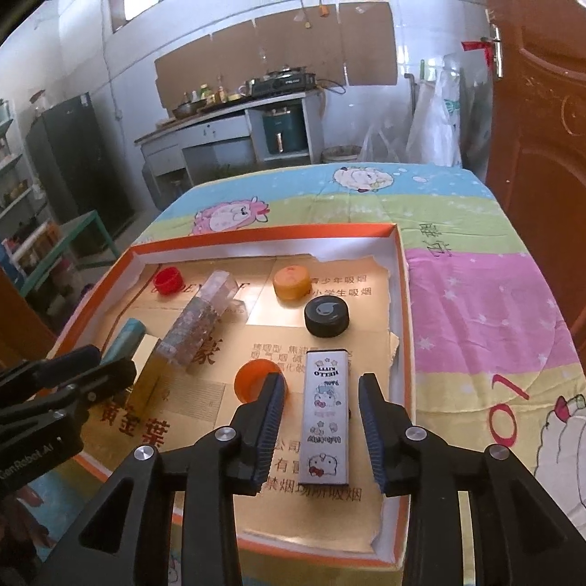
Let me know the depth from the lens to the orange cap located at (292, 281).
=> It's about 20.9 cm away.
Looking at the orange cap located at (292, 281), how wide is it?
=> Approximately 2.8 cm.
